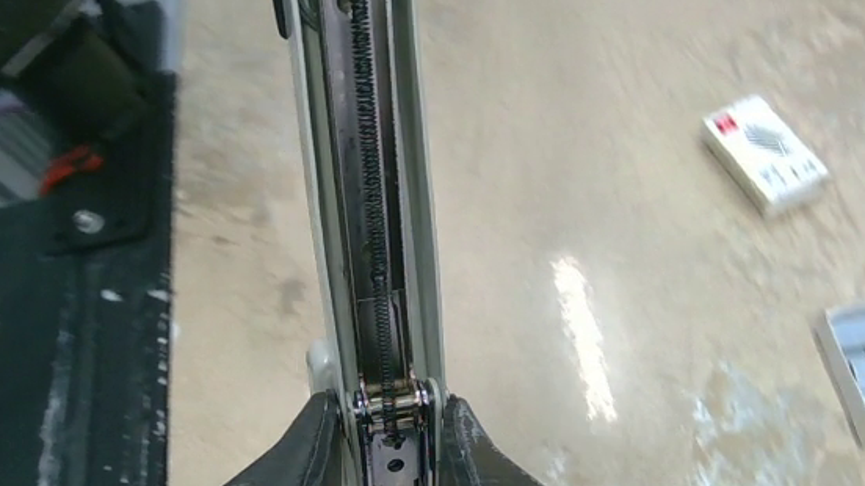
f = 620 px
Prompt: Before I do anything, I need to know how wide the small white box at (763, 154) is. Give it in cm.
Response: 3.3 centimetres.

Prompt: Can u tell how long the small white box at (763, 154) is
Give it in cm.
Response: 5.8 centimetres.

